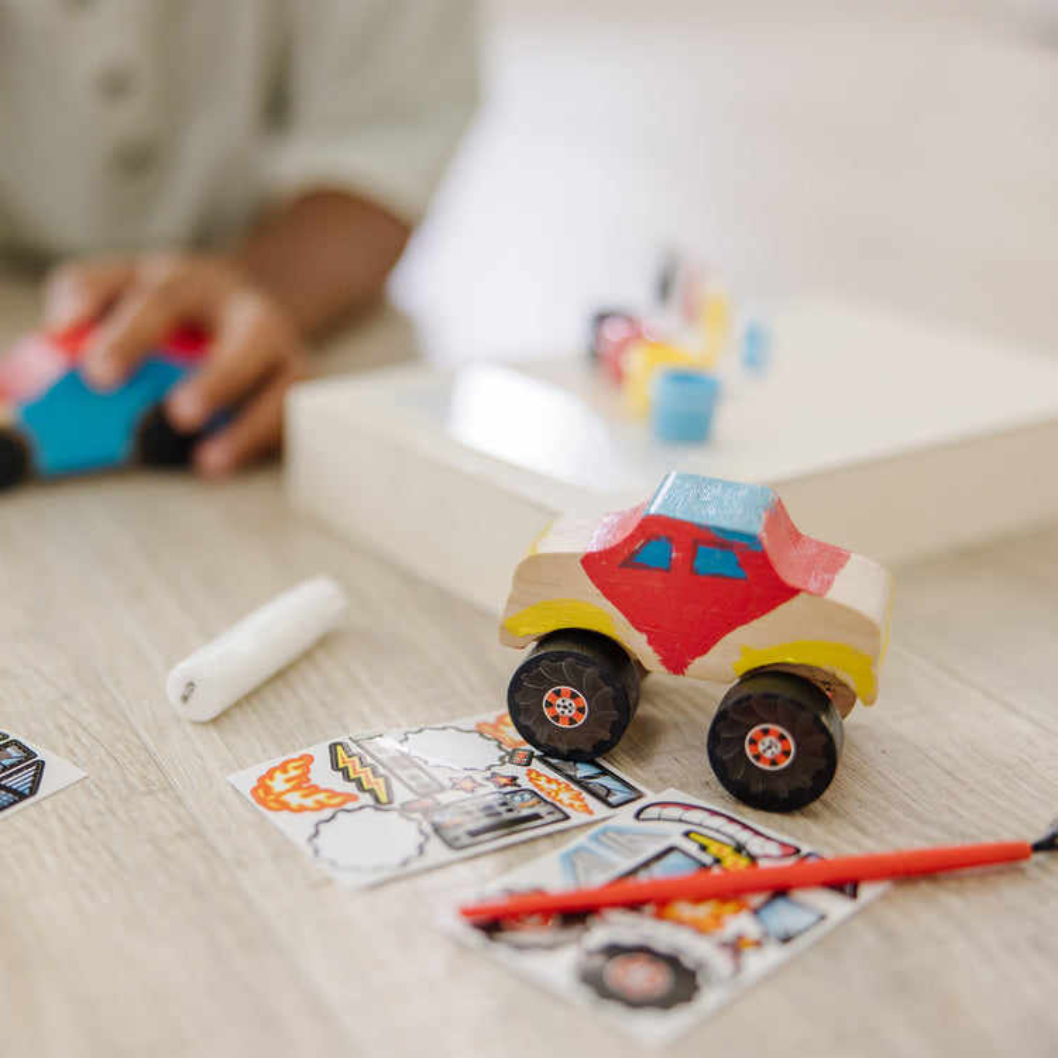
Operator: Compared with the sticker sheet located at (660, 938), is the point at (974, 627) closer to the camera?
Robot: No
Operator: Depth check: is the blue paint cup in front of the black toy wheel located at (775, 741) from the camera's point of view?
Robot: No
Operator: Can you tell how far the point at (459, 635) is from the camera?
Robot: Along the camera's viewing axis, the point at (459, 635) is 557 millimeters out.
Operator: distance camera the point at (415, 591)
Robot: Relative to the camera, the point at (415, 591) sits at a depth of 587 millimeters.
Operator: Measure the straight-line distance from the sticker sheet located at (660, 938) to the blue paint cup located at (683, 404).
Robot: A straight line from the sticker sheet located at (660, 938) to the blue paint cup located at (683, 404) would be 220 millimeters long.
